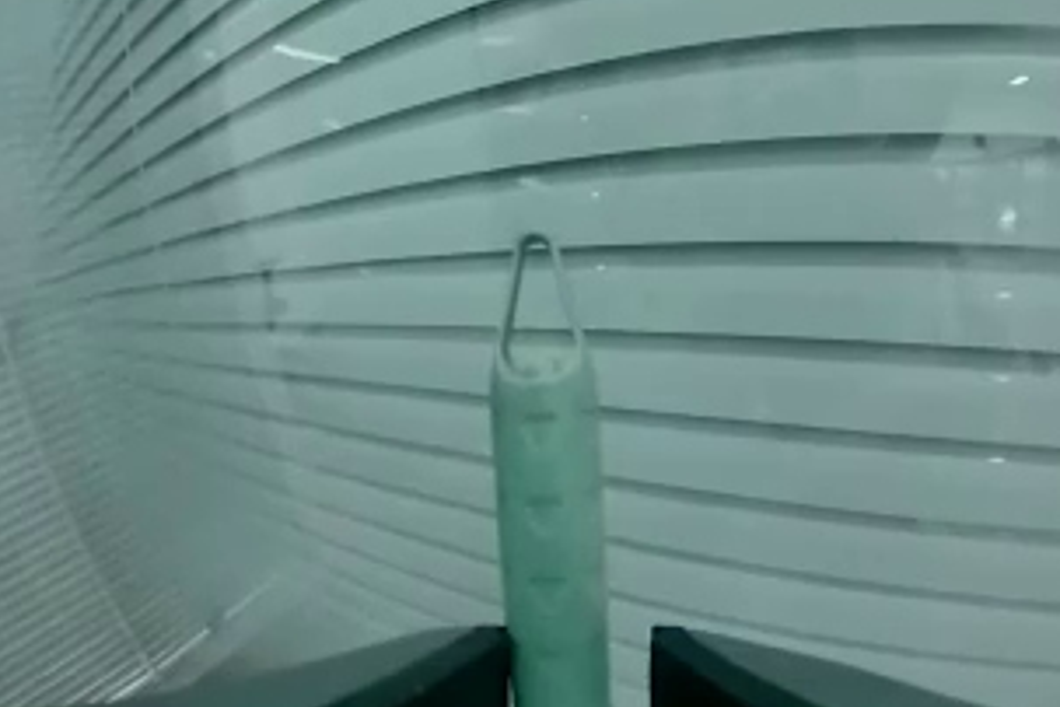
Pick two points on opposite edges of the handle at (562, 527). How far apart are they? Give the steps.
True size ~ 2.0 cm
Opposite edges: (499, 530), (604, 526)
Size in pixels = sqrt((604 - 499)**2 + (530 - 526)**2) = 105 px
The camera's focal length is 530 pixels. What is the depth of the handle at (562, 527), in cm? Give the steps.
Distance from the camera = focal length * true size / size in pixels = 530 * 2.0 / 105 = 10.1 cm
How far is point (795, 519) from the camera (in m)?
0.128
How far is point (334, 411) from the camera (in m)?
0.195
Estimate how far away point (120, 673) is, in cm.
65.6
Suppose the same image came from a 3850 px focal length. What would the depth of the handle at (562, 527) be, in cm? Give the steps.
Distance from the camera = focal length * true size / size in pixels = 3850 * 2.0 / 105 = 73.3 cm
